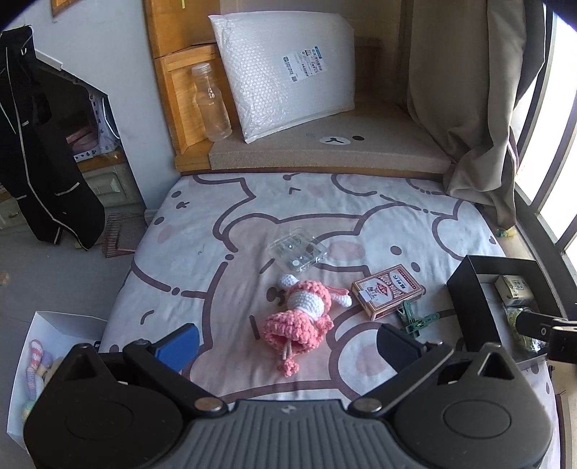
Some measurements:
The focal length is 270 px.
Operator: At what distance from the camera does pixel <296, 256> appear?
A. 22.5 centimeters
B. 41.2 centimeters
C. 6.7 centimeters
D. 12.3 centimeters
Robot: B
Operator: Please give distance of pixel <425, 89> from pixel <165, 210>.
A. 35.0 centimeters
B. 73.6 centimeters
Robot: B
Operator: Give me the depth of pixel <165, 210>.
A. 102.2 centimeters
B. 25.3 centimeters
C. 50.9 centimeters
Robot: C
Operator: the depth at pixel <392, 126>?
A. 90.5 centimeters
B. 62.2 centimeters
Robot: B
Operator: Of pixel <483, 191> and pixel <254, 271>, which has the smaller depth?
A. pixel <483, 191>
B. pixel <254, 271>
Robot: B
